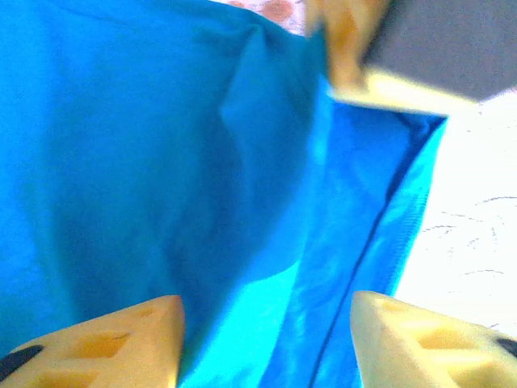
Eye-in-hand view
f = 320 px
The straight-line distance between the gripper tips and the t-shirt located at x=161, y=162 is 14.9 centimetres.
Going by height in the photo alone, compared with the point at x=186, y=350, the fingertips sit higher.
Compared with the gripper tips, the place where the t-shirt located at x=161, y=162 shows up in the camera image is higher.
